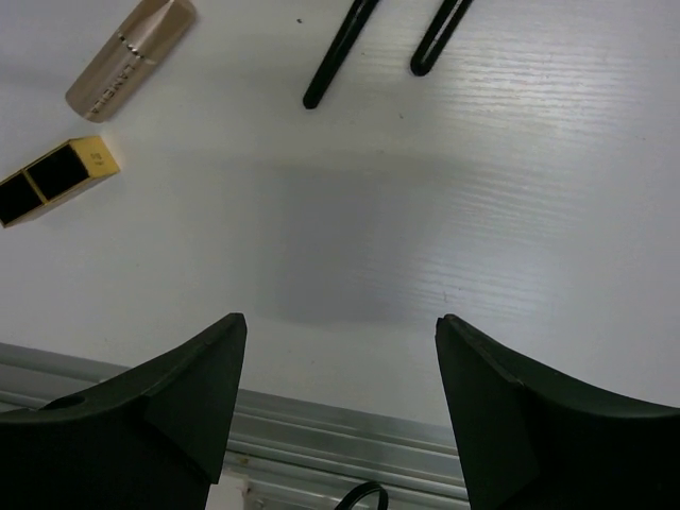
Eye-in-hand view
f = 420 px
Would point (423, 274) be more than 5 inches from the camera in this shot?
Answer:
Yes.
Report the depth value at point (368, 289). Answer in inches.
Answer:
9.7 inches.
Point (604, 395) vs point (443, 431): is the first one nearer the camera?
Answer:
Yes.
